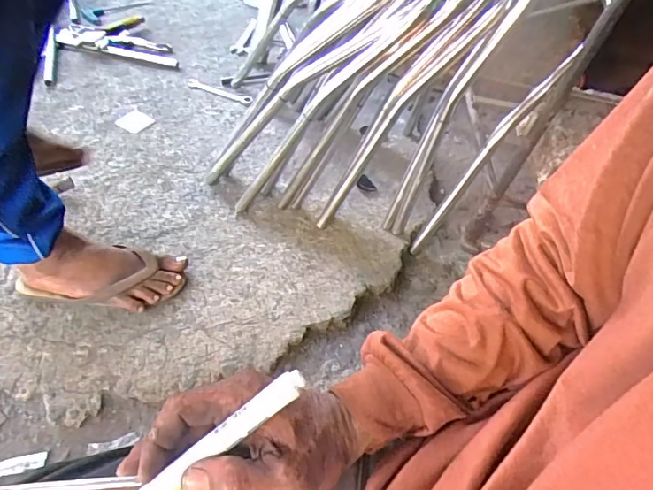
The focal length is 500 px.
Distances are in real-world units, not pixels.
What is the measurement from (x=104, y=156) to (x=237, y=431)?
0.844 metres

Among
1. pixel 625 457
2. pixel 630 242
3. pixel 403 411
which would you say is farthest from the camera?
pixel 403 411

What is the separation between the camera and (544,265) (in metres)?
0.336

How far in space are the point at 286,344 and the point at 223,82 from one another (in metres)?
0.709

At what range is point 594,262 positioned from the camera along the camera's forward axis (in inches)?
11.96

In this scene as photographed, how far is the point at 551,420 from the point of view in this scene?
283 millimetres

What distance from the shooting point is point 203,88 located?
3.817 feet

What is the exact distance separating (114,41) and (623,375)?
130.3 centimetres

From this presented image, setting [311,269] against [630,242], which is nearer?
[630,242]

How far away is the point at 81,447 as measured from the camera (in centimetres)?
62.5

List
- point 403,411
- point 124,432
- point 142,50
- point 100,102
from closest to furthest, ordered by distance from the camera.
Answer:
point 403,411 < point 124,432 < point 100,102 < point 142,50

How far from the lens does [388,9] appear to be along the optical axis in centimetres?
73.1

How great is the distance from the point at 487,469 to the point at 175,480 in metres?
0.175

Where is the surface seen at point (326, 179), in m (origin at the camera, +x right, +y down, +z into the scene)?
(-0.001, -0.130, 1.000)

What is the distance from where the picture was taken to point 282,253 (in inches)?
33.78

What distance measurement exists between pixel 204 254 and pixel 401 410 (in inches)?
22.89

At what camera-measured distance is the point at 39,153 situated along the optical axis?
75.4cm

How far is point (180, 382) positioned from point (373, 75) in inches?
20.56

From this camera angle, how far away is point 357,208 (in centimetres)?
95.8

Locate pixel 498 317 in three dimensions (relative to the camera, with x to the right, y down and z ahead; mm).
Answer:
(114, 48, 329)

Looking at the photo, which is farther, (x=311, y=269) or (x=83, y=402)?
(x=311, y=269)

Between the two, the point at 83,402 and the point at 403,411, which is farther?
the point at 83,402

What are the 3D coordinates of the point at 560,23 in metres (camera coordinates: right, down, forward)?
(0.527, -0.499, 1.121)
